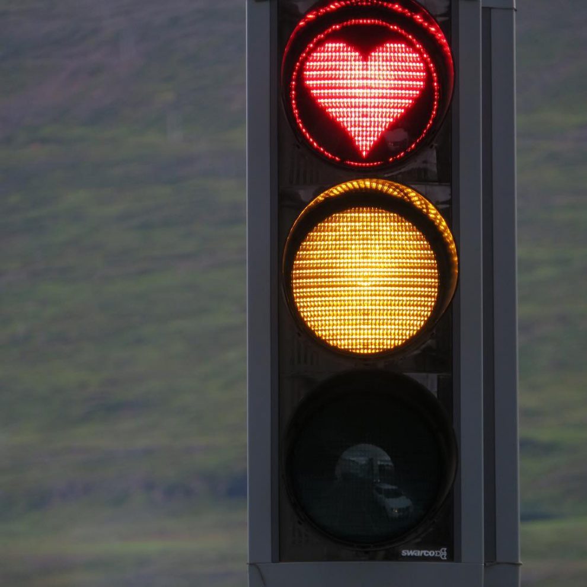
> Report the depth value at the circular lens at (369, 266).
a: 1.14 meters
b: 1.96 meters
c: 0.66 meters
b: 1.96 meters
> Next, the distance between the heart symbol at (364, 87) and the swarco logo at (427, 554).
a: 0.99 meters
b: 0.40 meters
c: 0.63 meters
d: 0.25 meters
c: 0.63 meters
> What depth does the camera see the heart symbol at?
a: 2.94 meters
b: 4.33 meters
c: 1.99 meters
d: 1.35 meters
c: 1.99 meters
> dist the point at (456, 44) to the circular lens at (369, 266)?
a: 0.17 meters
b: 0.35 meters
b: 0.35 meters
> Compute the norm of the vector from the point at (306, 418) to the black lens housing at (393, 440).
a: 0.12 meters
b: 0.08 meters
a: 0.12 meters
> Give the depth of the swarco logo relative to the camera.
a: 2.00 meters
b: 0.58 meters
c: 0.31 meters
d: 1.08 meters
a: 2.00 meters
